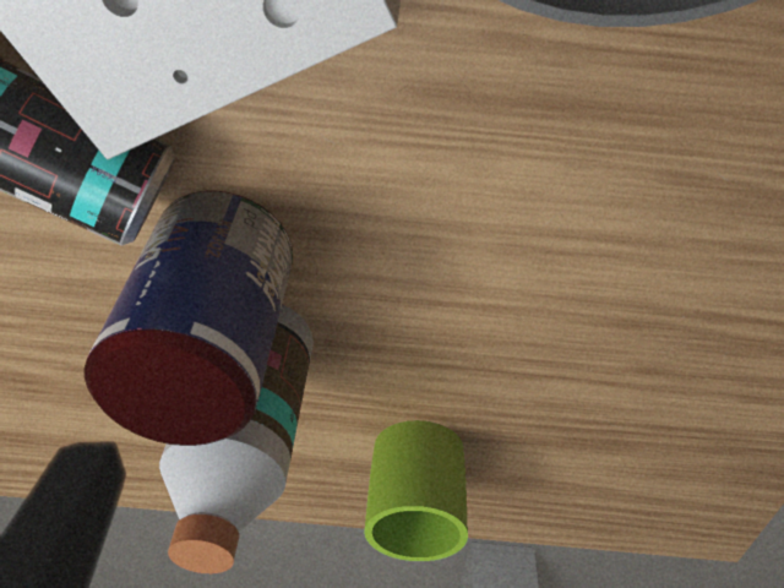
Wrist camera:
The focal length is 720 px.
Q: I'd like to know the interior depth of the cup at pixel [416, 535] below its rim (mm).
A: 64
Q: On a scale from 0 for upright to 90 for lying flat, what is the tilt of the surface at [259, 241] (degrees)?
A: 0
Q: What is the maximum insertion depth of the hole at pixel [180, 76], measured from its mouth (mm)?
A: 5
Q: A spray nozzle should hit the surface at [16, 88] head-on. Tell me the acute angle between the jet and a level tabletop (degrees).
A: 11
